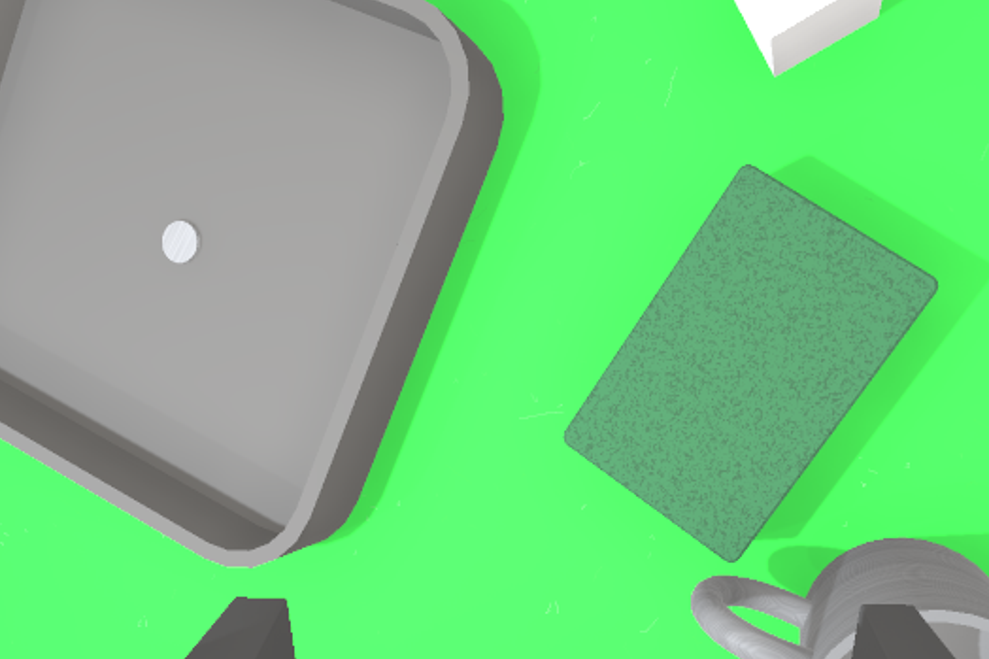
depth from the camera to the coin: 36.0 cm
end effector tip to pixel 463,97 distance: 22.4 cm
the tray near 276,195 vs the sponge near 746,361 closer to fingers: The sponge
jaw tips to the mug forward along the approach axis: 9.9 cm
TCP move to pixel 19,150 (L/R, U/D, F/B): 25.4 cm to the left, then 2.8 cm up, then 30.0 cm forward
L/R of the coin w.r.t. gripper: Left
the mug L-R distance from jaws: 7.1 cm to the right
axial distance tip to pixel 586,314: 21.1 cm
